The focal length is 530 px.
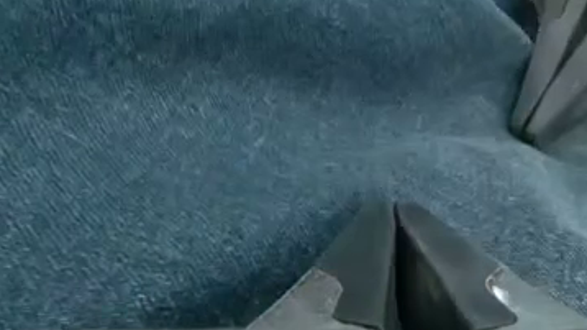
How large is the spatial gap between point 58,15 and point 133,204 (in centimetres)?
4.4

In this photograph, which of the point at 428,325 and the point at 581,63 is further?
the point at 581,63

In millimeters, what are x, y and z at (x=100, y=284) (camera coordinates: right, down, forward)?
(-37, 23, 107)

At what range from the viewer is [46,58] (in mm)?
118

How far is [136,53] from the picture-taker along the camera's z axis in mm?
125

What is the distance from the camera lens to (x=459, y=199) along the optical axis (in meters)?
0.134

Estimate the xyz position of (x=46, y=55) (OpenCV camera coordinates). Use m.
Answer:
(-0.053, -0.024, 0.118)

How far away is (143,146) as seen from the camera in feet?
0.397

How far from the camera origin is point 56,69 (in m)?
0.120

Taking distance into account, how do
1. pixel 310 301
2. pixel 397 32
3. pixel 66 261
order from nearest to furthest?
pixel 310 301 → pixel 66 261 → pixel 397 32

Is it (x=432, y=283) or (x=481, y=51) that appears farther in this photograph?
(x=481, y=51)

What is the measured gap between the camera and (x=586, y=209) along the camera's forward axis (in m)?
0.134

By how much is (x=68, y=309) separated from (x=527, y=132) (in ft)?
0.419

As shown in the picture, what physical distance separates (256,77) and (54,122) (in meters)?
0.048

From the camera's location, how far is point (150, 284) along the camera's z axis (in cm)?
10.8

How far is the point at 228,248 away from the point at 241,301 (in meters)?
0.011

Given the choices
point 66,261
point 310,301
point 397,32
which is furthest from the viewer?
point 397,32

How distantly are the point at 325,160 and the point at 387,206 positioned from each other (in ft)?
0.115

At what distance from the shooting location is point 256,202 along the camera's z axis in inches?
4.82

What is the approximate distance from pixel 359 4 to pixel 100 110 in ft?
0.236

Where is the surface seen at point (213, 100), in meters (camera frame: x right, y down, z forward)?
(-0.019, -0.016, 0.131)

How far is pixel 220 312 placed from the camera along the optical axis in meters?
0.109
